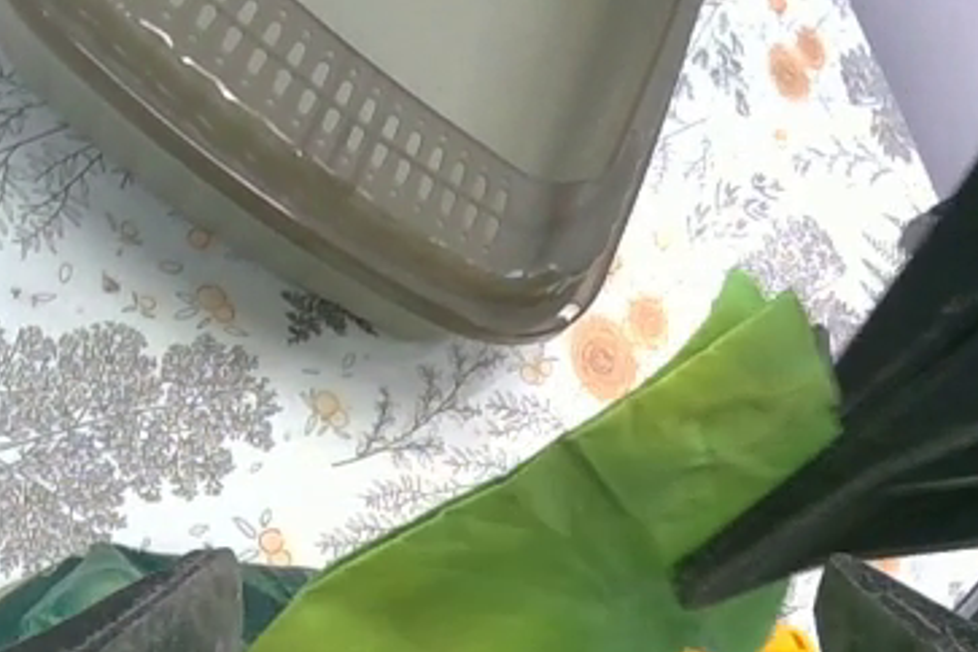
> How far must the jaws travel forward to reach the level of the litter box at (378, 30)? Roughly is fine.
37 cm
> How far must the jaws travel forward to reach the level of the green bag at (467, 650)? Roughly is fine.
1 cm
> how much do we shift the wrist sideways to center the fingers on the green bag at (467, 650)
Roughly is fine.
1 cm to the left
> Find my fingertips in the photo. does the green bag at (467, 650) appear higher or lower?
Lower
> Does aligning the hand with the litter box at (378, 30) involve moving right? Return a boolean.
False
